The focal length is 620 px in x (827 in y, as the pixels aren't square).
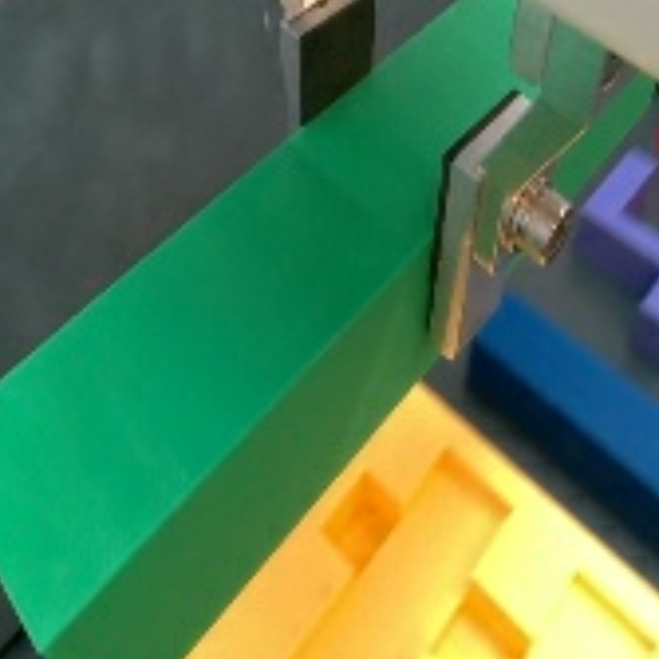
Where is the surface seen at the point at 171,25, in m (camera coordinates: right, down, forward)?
(-0.092, -0.134, 0.373)

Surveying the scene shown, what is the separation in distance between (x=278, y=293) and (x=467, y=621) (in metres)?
0.208

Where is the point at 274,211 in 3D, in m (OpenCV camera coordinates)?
(-0.011, -0.017, 0.122)

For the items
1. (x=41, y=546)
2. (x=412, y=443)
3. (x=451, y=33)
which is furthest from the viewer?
(x=412, y=443)

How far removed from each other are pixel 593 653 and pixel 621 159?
0.284m

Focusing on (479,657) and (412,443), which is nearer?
(479,657)

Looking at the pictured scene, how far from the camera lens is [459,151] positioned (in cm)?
10.9

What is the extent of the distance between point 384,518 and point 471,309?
0.642 feet

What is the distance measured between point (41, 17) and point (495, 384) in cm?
29.2

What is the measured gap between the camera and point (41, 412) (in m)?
0.101

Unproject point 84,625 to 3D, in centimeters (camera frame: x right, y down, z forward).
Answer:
(-3.5, 3.2, 8.8)

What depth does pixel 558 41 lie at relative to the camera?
0.325ft

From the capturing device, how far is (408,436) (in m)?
0.305

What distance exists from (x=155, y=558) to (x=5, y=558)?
21 mm

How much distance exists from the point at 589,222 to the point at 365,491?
0.223m

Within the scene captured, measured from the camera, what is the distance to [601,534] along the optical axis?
1.069ft

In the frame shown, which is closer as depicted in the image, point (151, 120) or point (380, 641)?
point (380, 641)

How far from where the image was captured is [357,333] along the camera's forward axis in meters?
0.113

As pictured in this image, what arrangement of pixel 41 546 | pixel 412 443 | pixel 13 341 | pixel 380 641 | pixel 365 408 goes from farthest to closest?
pixel 13 341 > pixel 412 443 > pixel 380 641 > pixel 365 408 > pixel 41 546

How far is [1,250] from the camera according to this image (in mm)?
323

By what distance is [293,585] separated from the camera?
27.0cm

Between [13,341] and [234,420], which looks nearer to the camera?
[234,420]

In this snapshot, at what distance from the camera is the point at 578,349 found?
34.6 cm
